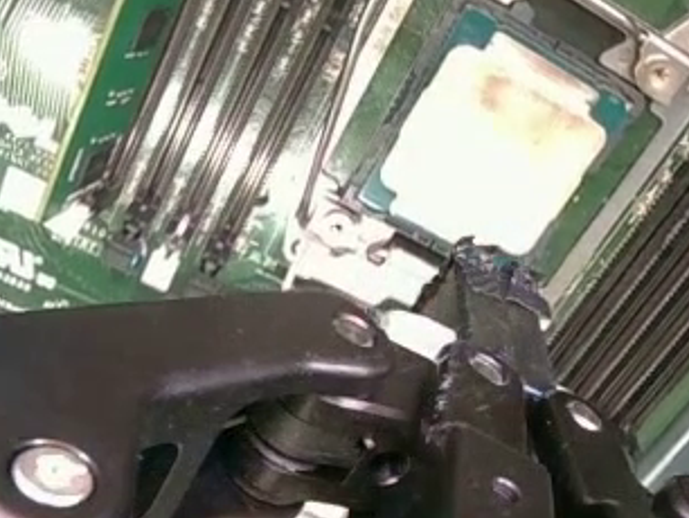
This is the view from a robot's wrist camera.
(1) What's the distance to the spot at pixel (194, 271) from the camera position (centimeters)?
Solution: 22.7cm
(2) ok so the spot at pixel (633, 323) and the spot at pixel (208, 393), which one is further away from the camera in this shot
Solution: the spot at pixel (633, 323)
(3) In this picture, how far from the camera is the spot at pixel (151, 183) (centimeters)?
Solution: 22.6cm
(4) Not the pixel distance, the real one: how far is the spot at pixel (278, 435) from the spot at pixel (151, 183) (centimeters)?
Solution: 13.3cm
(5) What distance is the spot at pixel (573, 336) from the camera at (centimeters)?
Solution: 23.7cm
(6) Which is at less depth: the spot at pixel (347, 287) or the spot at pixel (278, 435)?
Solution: the spot at pixel (278, 435)
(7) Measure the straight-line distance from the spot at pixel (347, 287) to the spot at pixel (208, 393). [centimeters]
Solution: 13.8cm
